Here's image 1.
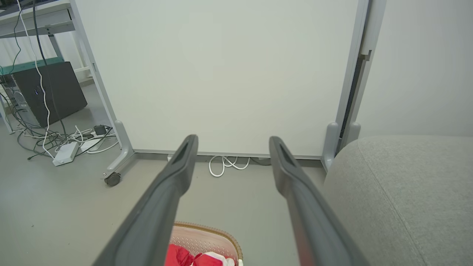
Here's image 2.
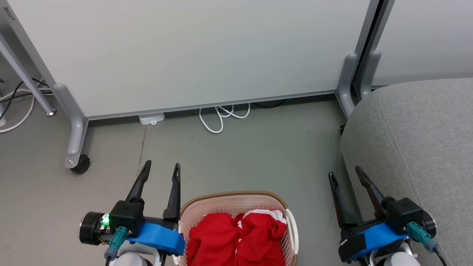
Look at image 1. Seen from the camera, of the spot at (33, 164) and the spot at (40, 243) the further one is the spot at (33, 164).
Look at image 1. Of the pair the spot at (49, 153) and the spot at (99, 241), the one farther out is the spot at (49, 153).
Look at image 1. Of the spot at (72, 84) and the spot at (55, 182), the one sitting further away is the spot at (72, 84).
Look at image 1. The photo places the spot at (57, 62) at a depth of 167.6 centimetres.
